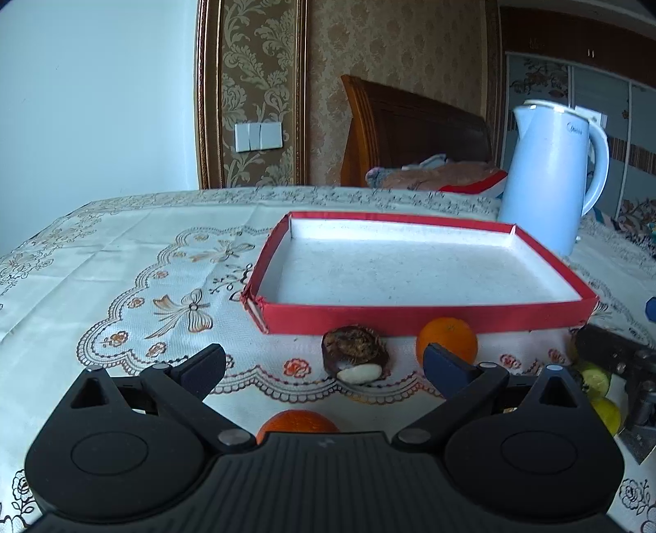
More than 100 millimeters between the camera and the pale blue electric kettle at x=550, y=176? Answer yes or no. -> Yes.
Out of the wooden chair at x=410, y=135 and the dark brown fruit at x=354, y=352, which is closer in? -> The dark brown fruit.
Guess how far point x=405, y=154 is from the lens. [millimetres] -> Around 1350 millimeters.
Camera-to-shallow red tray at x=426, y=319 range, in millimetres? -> Around 205 millimeters.
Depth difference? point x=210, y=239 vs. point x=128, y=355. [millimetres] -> Around 189 millimeters.
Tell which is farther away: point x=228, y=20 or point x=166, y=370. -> Point x=228, y=20.
